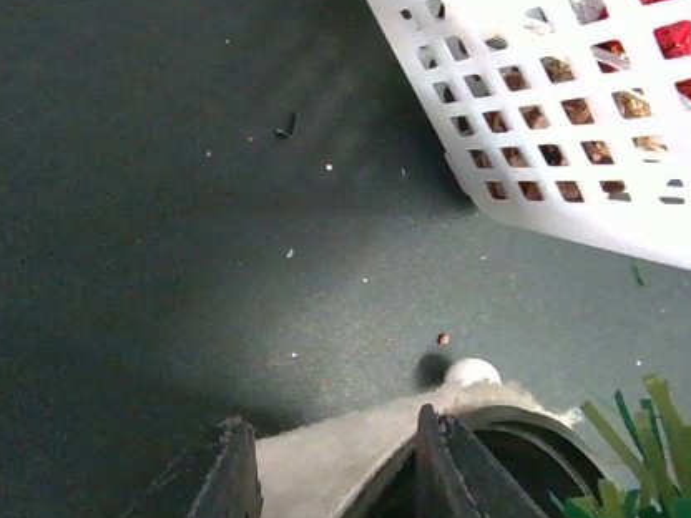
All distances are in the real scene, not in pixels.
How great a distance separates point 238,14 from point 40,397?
0.099 metres

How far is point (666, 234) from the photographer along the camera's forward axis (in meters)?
0.144

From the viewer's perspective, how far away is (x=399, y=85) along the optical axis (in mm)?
190

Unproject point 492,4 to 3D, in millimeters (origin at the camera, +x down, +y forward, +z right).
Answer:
(-56, 141, 32)

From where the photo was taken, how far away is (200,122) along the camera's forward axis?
0.150 m

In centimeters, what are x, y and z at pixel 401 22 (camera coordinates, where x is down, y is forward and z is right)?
(-6.3, 17.1, 1.5)

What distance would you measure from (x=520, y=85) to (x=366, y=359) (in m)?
0.080

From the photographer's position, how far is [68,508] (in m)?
0.129

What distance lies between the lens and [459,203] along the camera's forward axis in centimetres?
20.3

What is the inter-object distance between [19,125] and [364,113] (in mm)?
90

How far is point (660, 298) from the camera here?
27.9 cm

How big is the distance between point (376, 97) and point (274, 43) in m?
0.035

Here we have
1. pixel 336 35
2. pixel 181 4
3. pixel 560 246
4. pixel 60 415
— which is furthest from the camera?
pixel 560 246

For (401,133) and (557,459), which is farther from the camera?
(401,133)

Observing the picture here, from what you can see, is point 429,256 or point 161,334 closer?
point 161,334

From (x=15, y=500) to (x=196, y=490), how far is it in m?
0.075

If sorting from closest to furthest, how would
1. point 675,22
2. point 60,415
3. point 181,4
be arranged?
1. point 675,22
2. point 60,415
3. point 181,4

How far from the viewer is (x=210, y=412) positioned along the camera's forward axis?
14.9 cm

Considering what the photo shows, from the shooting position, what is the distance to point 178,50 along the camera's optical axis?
14.8 cm

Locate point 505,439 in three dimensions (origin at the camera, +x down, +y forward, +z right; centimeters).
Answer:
(3.3, 12.1, 2.9)

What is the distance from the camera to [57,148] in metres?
0.131

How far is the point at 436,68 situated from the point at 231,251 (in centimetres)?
7.3

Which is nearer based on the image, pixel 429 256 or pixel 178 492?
pixel 178 492
